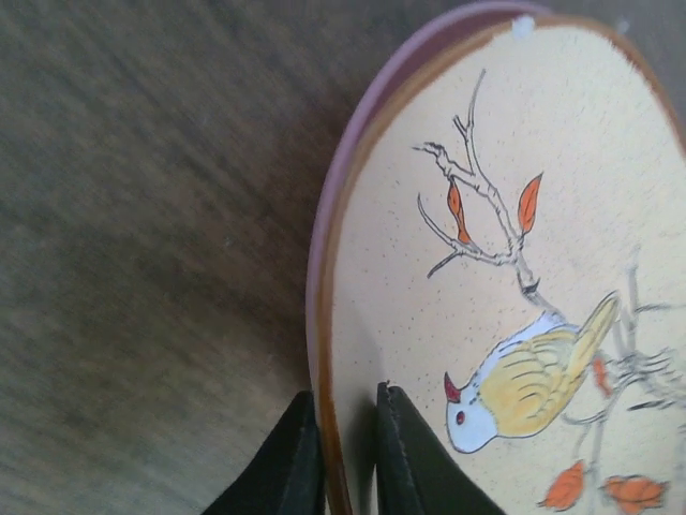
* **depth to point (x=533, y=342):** 14.8 cm
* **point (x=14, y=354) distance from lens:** 9.2 cm
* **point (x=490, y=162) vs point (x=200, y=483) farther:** point (x=490, y=162)
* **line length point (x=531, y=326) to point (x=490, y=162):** 6.0 cm
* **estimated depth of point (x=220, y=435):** 11.4 cm
